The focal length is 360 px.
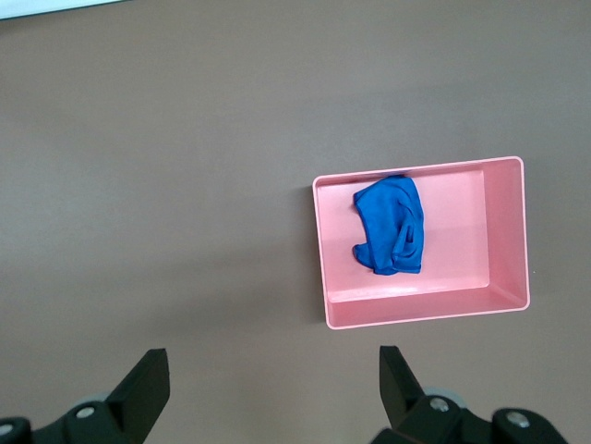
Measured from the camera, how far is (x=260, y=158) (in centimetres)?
63.7

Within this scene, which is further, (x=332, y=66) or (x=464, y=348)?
(x=464, y=348)

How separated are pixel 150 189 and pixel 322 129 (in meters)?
0.328

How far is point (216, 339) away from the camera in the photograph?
0.669 meters

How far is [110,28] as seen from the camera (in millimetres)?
619

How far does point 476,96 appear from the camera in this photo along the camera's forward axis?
624 mm

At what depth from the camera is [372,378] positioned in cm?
67.4

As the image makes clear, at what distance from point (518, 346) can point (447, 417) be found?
0.701 meters

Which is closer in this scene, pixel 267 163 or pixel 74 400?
pixel 267 163

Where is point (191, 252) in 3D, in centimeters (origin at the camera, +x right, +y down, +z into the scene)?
(-19.4, 5.2, 65.4)

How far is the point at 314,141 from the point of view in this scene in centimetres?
63.4

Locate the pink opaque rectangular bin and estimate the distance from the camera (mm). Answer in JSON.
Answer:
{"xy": [503, 232], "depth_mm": 599}

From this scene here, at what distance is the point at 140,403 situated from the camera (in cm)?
12.3

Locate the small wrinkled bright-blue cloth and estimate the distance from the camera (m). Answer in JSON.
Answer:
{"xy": [389, 236], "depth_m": 0.622}

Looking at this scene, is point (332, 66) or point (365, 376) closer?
point (332, 66)

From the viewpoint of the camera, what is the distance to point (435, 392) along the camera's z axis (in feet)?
2.206

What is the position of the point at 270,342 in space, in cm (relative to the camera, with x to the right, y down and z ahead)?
(-5.2, 22.3, 66.9)

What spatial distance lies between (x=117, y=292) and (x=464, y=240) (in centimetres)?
64.6

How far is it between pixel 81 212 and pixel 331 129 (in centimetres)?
47.8
